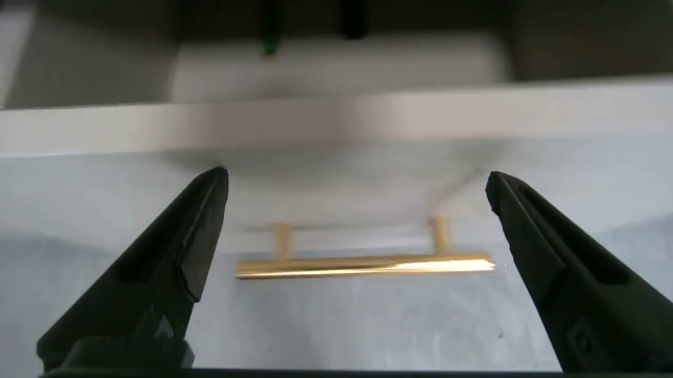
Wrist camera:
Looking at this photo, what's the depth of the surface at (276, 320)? Approx. 0.641m.
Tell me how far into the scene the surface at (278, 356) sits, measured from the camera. Approx. 0.621m.
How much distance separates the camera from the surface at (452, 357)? Approx. 0.600m.
